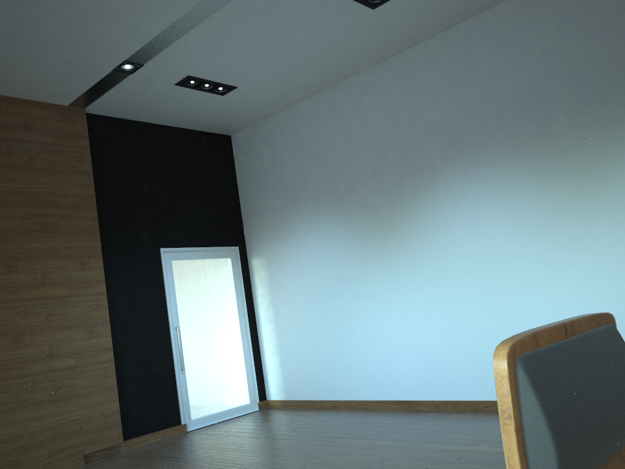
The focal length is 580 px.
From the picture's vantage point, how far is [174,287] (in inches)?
270

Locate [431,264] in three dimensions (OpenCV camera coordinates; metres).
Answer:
(1.21, 0.31, 5.89)

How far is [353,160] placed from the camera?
656 centimetres

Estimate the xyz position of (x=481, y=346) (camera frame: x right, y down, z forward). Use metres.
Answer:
(1.62, 1.08, 5.52)

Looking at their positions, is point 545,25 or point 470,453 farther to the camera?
point 545,25

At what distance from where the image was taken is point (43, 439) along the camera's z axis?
5345 mm

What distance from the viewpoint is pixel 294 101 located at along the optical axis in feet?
23.3

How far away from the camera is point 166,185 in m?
7.07

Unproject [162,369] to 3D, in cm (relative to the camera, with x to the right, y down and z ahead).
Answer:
(-172, 154, 651)

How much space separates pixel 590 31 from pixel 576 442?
5.01m

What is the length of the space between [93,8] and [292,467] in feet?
12.7

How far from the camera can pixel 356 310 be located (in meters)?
6.54

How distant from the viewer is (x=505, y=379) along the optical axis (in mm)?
699

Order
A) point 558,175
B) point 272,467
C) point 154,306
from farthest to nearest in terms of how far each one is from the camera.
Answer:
point 154,306
point 558,175
point 272,467

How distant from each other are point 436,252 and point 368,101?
1855 millimetres

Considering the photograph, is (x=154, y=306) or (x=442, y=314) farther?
(x=154, y=306)

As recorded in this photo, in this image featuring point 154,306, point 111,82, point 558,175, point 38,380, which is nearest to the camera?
point 558,175

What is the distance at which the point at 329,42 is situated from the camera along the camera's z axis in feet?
18.6

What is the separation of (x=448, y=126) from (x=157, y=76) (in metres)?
2.94

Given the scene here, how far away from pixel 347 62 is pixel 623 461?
226 inches

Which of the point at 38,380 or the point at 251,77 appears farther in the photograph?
the point at 251,77

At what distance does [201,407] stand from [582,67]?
5332 mm

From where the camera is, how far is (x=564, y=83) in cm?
503
